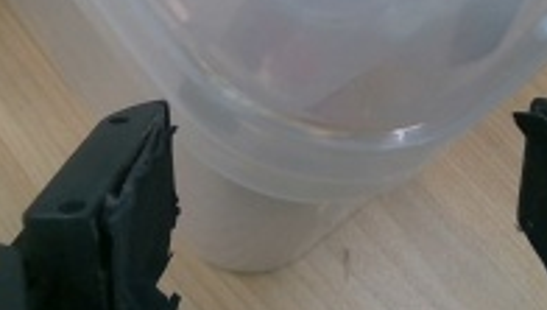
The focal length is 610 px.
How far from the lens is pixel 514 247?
215mm

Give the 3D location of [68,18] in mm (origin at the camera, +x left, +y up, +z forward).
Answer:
(64, 43, 189)

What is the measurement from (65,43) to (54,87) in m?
0.018

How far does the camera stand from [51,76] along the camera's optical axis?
8.24 inches

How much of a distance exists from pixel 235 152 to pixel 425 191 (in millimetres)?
138

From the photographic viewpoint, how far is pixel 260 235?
0.171 meters

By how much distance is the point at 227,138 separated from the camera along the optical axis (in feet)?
0.308

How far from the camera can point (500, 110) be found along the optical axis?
238mm

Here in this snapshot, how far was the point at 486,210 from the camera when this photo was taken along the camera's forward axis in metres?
0.219

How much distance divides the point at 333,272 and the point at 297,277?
0.012m

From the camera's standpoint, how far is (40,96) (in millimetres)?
206

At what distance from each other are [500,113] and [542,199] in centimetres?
15.6

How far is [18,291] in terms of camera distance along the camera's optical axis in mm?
64

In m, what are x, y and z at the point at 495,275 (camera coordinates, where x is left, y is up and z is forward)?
(-0.076, -0.041, 0.210)

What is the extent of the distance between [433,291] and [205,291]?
75 millimetres

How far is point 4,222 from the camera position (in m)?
0.189

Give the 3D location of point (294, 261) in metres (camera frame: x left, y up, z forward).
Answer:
(-0.007, -0.034, 0.199)
